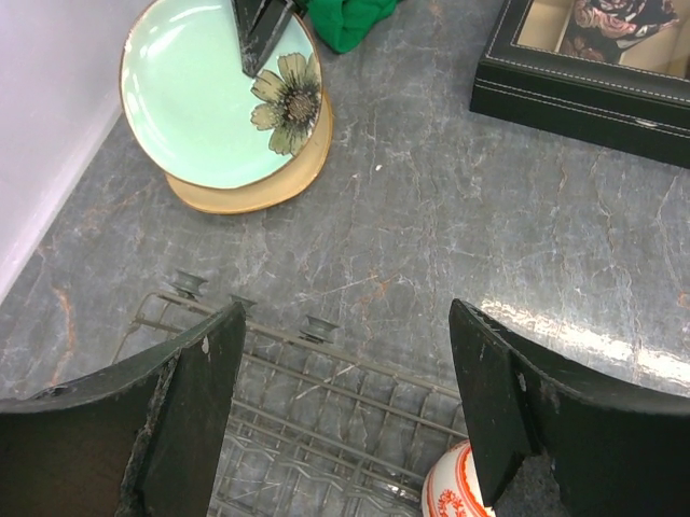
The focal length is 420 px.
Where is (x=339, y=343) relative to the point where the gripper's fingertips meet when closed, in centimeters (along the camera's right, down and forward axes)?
(-1.0, 6.2, 26.4)

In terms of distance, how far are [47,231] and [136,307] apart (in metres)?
0.166

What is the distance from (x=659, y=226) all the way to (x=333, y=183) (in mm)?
326

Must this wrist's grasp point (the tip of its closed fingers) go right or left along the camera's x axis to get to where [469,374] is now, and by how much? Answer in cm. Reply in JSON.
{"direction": "right", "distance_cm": 3.6}

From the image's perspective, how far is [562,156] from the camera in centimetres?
43.8

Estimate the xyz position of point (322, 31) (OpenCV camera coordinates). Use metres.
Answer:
(-0.034, -0.274, 0.503)

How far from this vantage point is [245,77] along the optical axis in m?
0.414

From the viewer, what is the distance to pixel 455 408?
37.8 cm

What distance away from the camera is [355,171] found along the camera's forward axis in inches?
18.43

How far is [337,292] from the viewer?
0.429 meters

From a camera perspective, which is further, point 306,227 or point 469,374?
point 306,227

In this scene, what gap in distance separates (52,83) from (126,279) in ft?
0.807

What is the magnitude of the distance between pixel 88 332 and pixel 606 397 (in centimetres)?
51.2

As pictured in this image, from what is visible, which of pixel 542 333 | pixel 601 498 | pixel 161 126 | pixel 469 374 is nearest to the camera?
pixel 601 498

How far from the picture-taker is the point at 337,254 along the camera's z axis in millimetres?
441

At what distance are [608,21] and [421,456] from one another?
44.0 cm

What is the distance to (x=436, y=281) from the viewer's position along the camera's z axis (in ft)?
1.368

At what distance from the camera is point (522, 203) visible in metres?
0.429

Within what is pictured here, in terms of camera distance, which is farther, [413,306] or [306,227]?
[306,227]

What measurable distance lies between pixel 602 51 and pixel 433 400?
0.365m

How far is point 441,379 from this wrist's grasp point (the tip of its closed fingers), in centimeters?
27.0

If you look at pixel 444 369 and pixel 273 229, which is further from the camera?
pixel 273 229

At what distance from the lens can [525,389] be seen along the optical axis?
0.085 meters

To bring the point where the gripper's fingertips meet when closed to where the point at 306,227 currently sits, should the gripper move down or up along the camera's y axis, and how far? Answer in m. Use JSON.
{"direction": "up", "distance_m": 0.053}

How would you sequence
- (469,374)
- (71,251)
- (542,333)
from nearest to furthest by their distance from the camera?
(469,374) → (542,333) → (71,251)

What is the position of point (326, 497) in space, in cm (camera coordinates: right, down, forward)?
(-2.2, 21.0, 37.1)

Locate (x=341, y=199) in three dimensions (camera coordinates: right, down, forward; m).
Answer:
(-0.011, -0.065, 0.460)
